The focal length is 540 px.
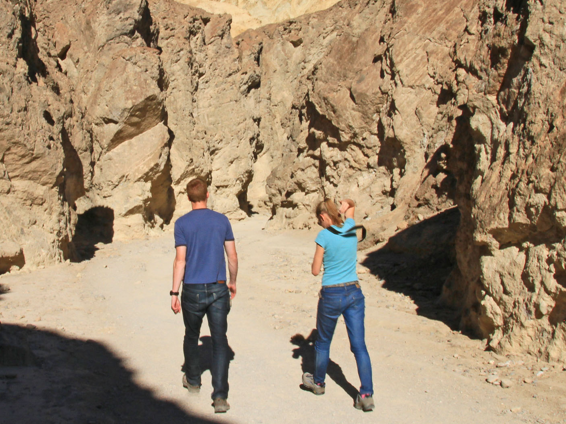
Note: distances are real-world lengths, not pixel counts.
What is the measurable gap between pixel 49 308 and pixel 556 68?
6.03 metres

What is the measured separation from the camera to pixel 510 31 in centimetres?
580

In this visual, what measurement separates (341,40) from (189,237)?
1580cm

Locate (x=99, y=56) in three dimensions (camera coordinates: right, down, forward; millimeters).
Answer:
(-5757, -4866, 16522)

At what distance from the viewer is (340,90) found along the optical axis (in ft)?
55.9

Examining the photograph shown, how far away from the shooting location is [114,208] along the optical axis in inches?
638

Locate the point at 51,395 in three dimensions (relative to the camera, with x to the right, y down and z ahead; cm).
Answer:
(-151, 120, 355)

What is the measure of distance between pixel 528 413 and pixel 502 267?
5.26 feet

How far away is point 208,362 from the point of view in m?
4.69

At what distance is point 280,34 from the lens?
2521cm

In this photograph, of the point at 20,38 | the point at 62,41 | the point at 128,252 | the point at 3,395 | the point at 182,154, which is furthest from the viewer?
the point at 182,154

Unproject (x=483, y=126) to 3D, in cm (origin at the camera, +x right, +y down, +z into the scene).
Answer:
(217, -93, 585)

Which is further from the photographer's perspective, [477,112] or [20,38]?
[20,38]

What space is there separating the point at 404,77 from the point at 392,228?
5320 millimetres

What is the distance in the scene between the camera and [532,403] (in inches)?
156

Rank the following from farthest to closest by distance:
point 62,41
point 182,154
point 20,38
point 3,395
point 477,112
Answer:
1. point 182,154
2. point 62,41
3. point 20,38
4. point 477,112
5. point 3,395

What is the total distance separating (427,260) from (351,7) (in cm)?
1604

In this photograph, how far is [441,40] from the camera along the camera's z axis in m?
14.5

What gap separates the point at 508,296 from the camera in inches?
197

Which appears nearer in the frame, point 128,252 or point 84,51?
point 128,252

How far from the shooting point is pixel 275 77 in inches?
991

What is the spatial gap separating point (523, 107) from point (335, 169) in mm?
12016

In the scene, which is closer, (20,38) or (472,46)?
(472,46)
